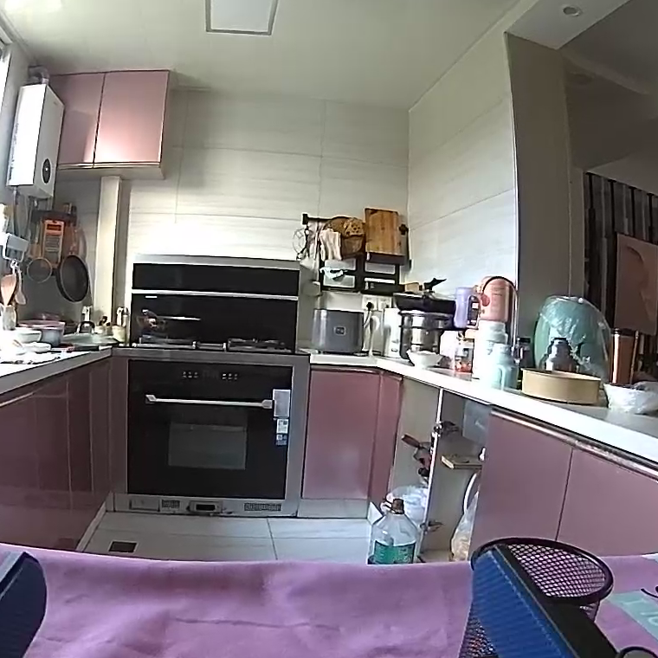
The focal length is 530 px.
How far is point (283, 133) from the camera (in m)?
2.769
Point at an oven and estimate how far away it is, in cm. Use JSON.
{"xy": [213, 423], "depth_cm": 242.8}
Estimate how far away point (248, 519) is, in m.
2.474
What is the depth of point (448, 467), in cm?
176.1
